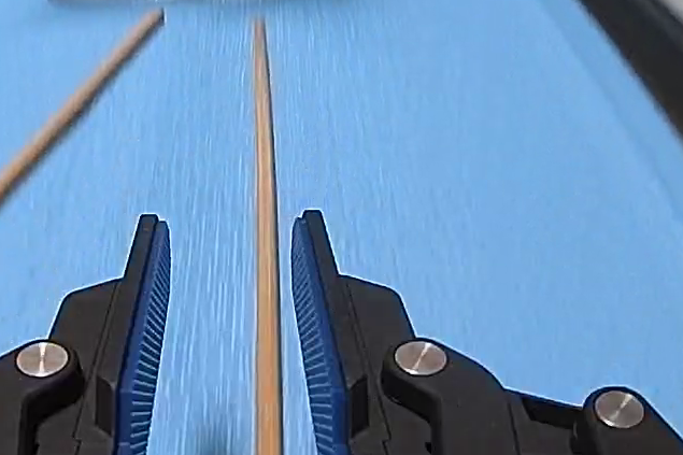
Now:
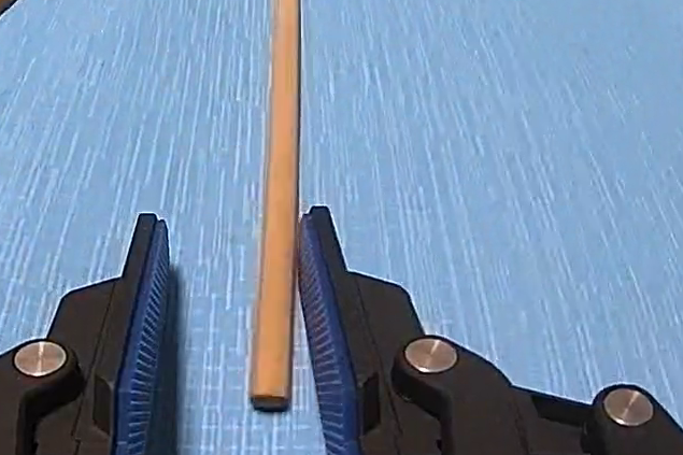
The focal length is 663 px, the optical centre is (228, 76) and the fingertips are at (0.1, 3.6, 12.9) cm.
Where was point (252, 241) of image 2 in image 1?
[247, 410]
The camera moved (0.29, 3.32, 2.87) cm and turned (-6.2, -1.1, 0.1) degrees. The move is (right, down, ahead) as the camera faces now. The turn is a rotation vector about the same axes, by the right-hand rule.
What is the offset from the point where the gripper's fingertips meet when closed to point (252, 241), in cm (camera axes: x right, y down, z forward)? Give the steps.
Match in image 1: (247, 410)
Lens distortion: too large to triangulate
Estimated depth ≈ 13.1 cm
Right of the camera = (x - centre x) · depth / focal length = (252 - 228) · 13.1 / 663 = 0.5 cm
Down from the camera = (y - centre y) · depth / focal length = (241 - 76) · 13.1 / 663 = 3.3 cm
From the fingertips = (right, down, depth) - fingertips = (0.5, 3.3, 13.1) - (0.1, 3.6, 12.9) = (0.4, -0.3, 0.2) cm
Between the fingers? yes
